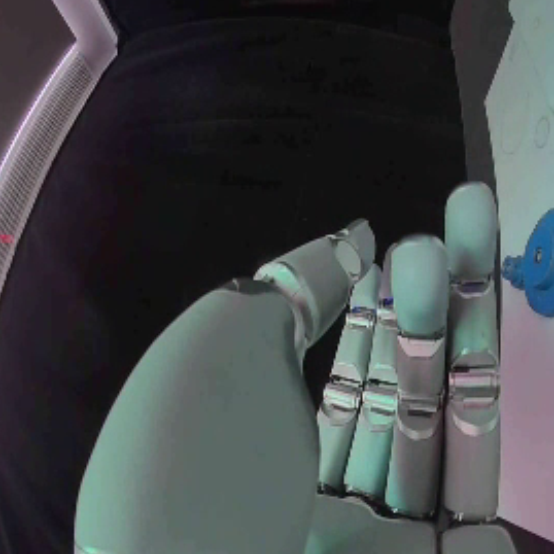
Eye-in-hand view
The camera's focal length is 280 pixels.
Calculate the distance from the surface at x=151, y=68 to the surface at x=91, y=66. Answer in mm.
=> 474 mm
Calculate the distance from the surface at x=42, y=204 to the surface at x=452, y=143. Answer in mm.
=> 1594 mm
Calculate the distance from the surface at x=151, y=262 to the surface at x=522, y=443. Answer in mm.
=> 839 mm
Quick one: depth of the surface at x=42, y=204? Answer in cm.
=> 101.1 cm
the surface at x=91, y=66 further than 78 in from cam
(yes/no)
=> No
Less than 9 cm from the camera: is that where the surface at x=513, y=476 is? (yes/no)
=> No
